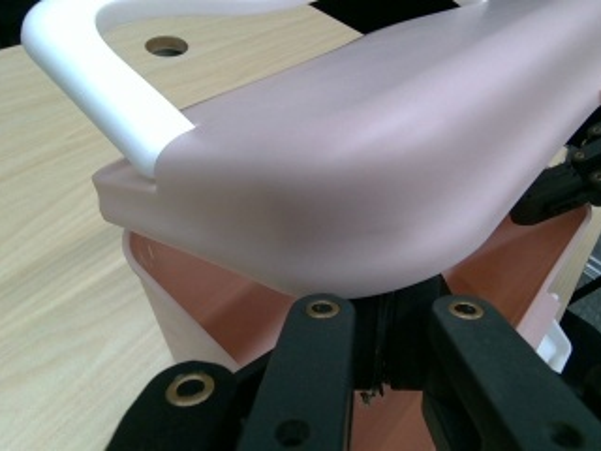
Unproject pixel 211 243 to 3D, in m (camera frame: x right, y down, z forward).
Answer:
(-0.023, 0.005, 0.107)

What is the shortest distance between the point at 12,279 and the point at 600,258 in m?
1.456

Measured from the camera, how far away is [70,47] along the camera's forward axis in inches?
5.45

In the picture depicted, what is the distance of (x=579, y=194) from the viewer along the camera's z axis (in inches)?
8.41

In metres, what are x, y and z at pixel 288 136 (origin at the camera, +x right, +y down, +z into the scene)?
(-0.002, -0.018, 0.082)

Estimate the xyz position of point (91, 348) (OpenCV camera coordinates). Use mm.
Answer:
(-134, 79, 273)

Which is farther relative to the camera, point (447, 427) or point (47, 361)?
point (47, 361)

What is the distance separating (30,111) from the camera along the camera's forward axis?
1.337ft

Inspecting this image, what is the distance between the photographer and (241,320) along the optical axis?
29.1 cm

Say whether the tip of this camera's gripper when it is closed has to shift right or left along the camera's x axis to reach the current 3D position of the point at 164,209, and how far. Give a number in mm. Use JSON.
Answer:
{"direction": "left", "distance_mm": 58}

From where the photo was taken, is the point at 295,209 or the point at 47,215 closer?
the point at 295,209

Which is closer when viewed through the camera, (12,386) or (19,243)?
(12,386)

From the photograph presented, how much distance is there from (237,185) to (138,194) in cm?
6.2

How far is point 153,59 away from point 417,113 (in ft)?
1.596

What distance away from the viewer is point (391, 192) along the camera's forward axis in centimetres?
7.6

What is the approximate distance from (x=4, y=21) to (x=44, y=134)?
5.194 feet

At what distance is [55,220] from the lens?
1.088 feet

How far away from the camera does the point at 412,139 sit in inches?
2.97

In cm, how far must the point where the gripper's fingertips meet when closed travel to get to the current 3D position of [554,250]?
17.5

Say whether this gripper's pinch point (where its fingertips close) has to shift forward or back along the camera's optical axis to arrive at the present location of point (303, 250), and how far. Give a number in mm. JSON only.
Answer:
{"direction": "back", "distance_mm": 30}

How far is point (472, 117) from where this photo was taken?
8.3cm

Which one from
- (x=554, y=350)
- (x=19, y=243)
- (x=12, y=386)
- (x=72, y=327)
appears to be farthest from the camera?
(x=19, y=243)

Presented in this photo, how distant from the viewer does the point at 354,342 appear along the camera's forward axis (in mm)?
65

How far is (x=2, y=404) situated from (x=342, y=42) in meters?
0.539

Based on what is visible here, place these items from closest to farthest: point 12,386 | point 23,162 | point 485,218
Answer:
point 485,218
point 12,386
point 23,162

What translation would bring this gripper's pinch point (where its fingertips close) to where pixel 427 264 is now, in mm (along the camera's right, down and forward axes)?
(7, 0, -31)

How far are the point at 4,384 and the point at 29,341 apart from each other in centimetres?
2.7
